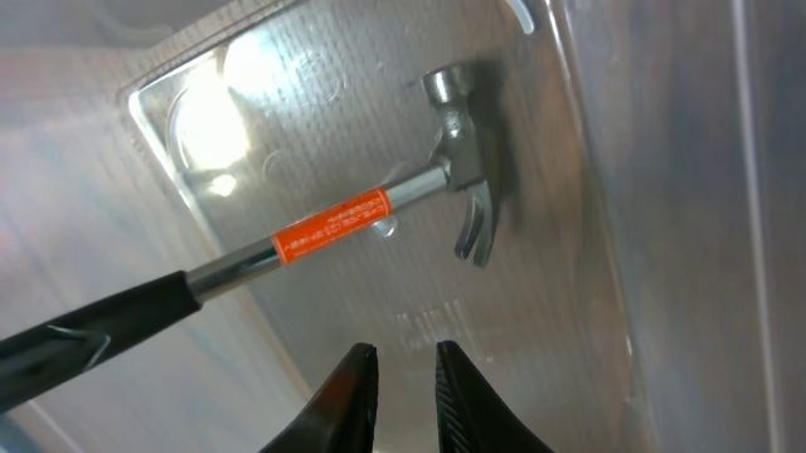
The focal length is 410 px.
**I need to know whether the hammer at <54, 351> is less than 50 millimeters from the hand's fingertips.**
no

